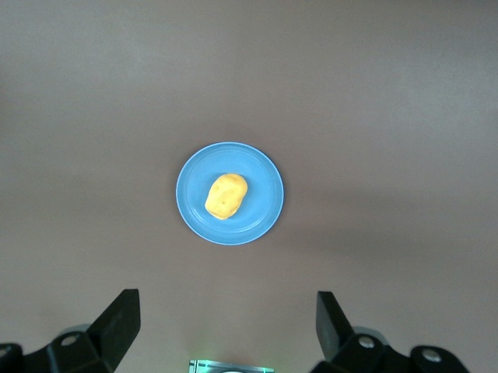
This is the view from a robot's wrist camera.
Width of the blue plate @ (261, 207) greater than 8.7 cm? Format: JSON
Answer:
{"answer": true}
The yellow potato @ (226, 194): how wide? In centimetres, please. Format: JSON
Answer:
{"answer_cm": 5.8}
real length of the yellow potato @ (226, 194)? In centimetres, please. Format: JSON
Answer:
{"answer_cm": 8.7}
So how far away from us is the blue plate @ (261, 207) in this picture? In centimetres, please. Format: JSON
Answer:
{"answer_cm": 58.0}
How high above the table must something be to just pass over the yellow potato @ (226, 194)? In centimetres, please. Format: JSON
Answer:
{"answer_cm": 5.0}
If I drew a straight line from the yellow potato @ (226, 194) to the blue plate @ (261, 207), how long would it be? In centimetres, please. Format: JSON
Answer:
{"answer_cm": 8.4}
